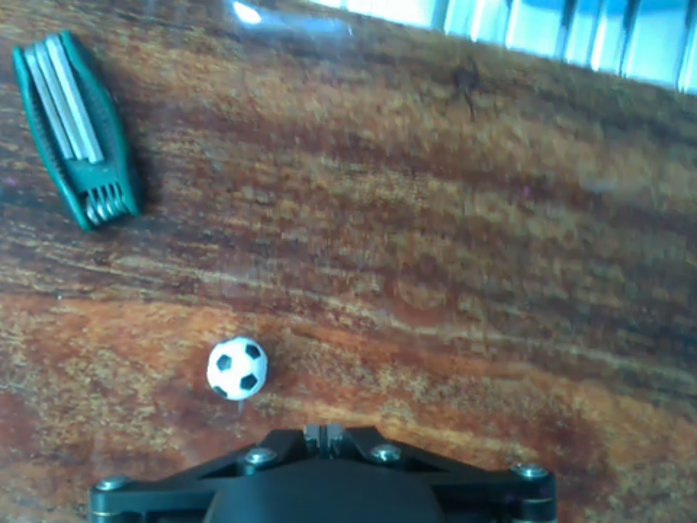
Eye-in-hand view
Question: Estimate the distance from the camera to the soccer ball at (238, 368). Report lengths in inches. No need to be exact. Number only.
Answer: 14

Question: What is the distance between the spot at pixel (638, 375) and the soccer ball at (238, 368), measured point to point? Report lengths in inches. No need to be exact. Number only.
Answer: 10

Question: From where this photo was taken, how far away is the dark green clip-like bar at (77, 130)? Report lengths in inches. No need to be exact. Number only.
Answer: 15

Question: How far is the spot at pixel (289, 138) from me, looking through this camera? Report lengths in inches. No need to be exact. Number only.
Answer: 16

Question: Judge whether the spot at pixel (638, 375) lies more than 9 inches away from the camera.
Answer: Yes.

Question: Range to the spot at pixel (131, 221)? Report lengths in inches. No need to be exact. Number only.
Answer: 15

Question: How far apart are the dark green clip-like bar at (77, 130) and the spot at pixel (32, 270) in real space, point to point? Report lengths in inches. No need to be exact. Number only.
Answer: 3

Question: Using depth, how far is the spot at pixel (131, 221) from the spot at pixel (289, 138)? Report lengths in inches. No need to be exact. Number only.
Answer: 4

